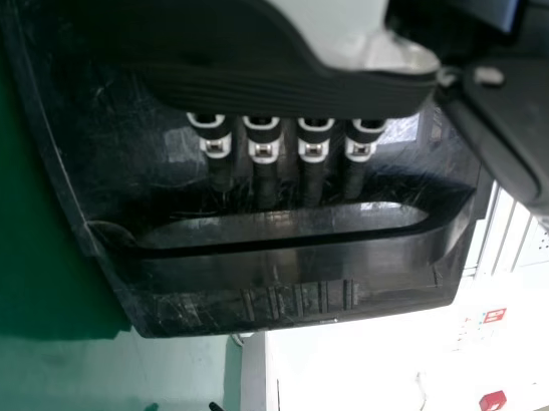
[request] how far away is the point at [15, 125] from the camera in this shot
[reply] 16.6 cm.
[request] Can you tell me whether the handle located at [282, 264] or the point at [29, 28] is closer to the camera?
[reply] The point at [29, 28].
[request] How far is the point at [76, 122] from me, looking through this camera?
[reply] 16.6 cm.
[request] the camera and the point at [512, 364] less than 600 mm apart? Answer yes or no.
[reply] No.
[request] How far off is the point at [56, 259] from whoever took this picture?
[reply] 19.6 cm.
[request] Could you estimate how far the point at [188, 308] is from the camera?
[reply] 24.8 cm.
